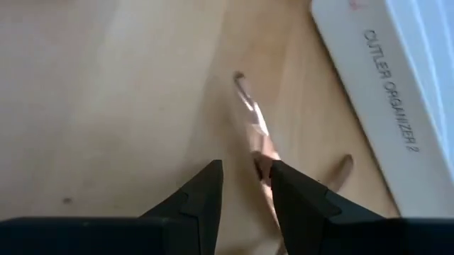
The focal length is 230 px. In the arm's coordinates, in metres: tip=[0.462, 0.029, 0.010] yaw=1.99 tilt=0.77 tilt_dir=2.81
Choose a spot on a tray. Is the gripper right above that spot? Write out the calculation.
Tray: at (384, 84)
Going straight down, the gripper lands at: (239, 169)
Offset right in the picture ≈ 0.090 m
Offset up in the picture ≈ 0.053 m
Picture right, in the arm's axes = (cos(yaw), sin(yaw)) = (cos(1.99), sin(1.99)) = (-0.407, 0.913)
Picture up, in the arm's axes = (-sin(yaw), cos(yaw)) = (-0.913, -0.407)
Move = offset right · picture right + offset up · picture up = 0.090 · (-0.407, 0.913) + 0.053 · (-0.913, -0.407) = (-0.085, 0.061) m
Target = tip + move = (0.462, 0.029) + (-0.085, 0.061) = (0.377, 0.090) m
Distance to move = √((-0.085)² + 0.061²) = 0.105 m
Lined up (within 0.02 m)? 0.105 ≥ 0.02, so no
